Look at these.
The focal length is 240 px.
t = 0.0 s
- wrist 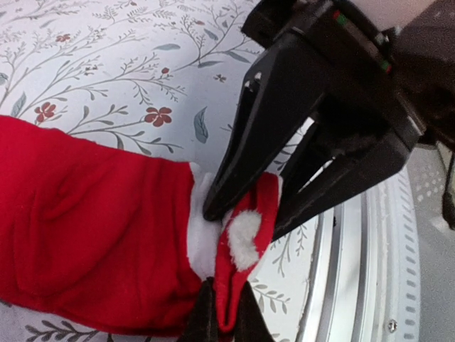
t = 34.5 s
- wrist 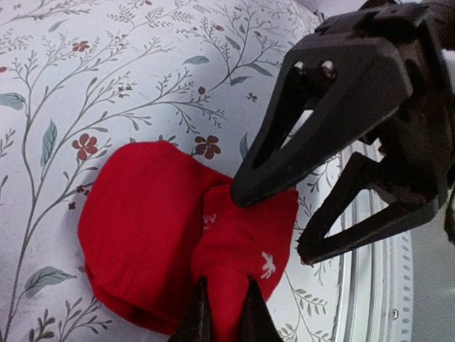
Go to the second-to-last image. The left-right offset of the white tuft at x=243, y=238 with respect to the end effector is 0.006 m to the right.
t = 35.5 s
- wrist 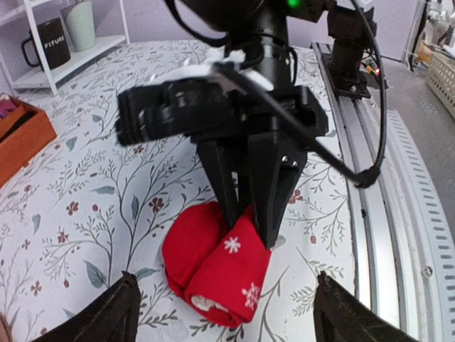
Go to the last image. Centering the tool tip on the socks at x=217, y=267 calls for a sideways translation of 0.005 m to the left.
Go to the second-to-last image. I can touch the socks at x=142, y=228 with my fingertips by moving 0.036 m to the left, 0.021 m up and 0.015 m forward.
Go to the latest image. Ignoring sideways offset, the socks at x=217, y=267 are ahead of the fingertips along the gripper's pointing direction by 0.035 m.
